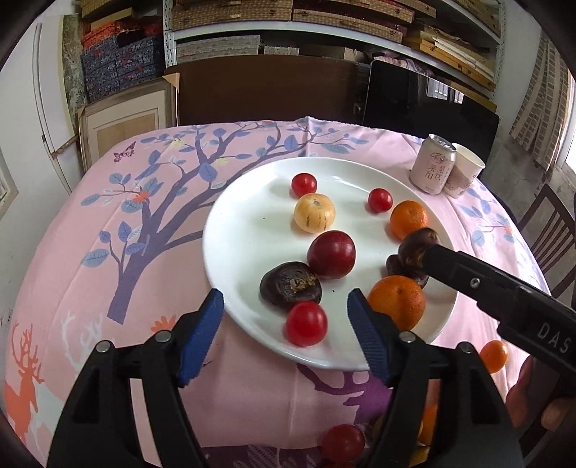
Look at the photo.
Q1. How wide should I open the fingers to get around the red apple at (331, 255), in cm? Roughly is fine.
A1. 4 centimetres.

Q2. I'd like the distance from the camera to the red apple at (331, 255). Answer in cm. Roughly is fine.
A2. 17 centimetres.

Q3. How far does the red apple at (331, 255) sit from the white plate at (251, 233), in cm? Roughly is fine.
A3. 9 centimetres.

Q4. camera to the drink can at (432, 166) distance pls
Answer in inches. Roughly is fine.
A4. 11 inches.

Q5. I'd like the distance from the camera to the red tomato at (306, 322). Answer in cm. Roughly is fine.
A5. 14 centimetres.

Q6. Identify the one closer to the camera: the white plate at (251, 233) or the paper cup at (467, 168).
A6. The white plate.

